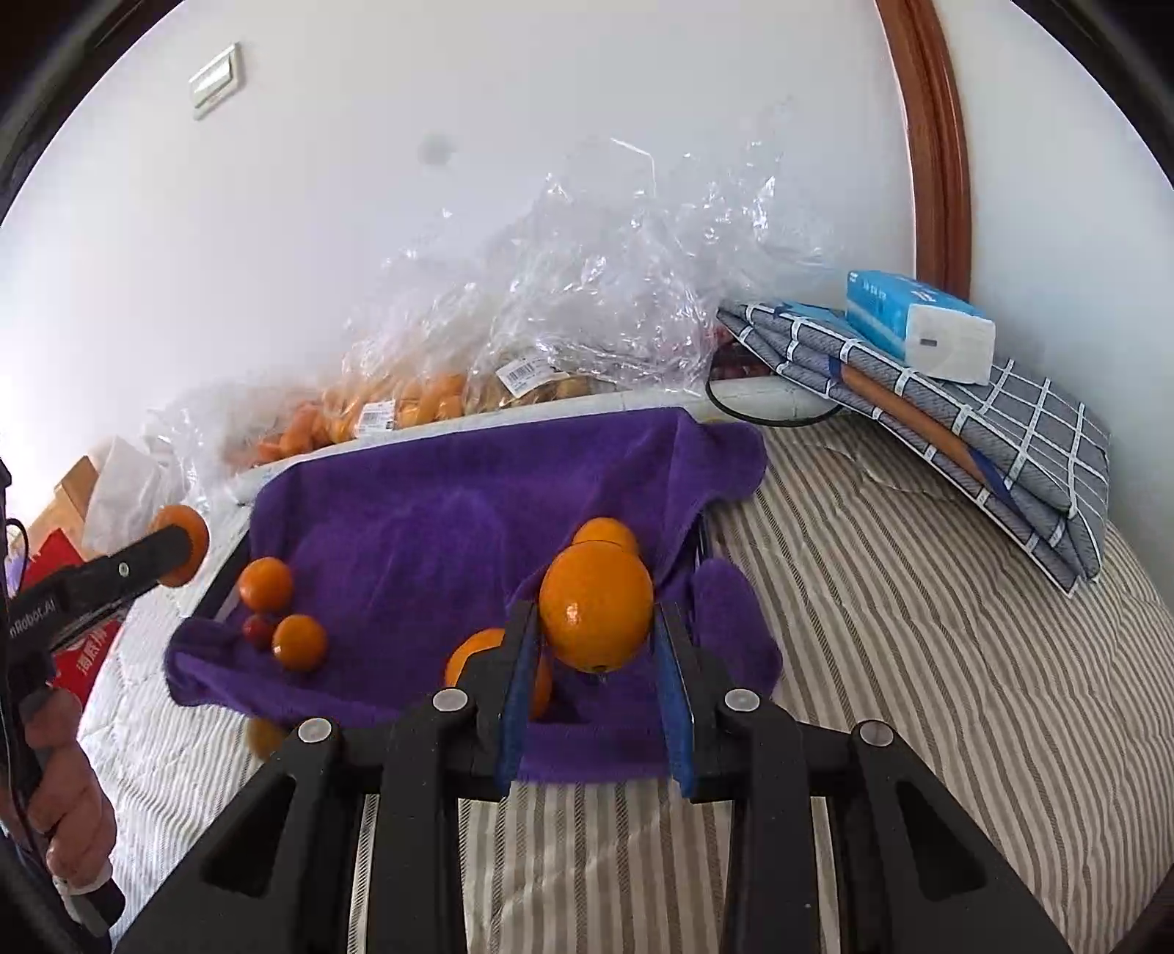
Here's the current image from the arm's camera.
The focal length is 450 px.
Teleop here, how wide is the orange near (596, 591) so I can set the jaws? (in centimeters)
2.9 cm
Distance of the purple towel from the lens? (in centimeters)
26.9 cm
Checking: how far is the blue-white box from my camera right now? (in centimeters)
24.5 cm
